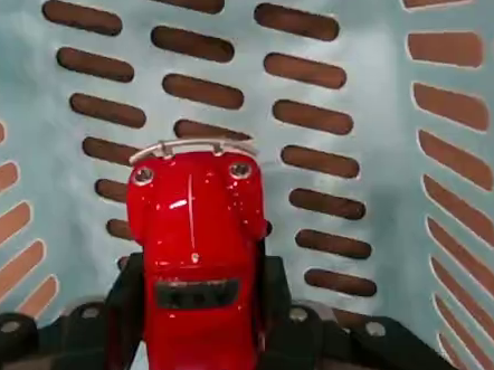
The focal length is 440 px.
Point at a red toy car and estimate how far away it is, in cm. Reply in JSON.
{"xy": [196, 201], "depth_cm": 13.3}
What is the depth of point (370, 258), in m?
0.21
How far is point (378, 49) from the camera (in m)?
0.19
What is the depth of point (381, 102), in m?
0.20
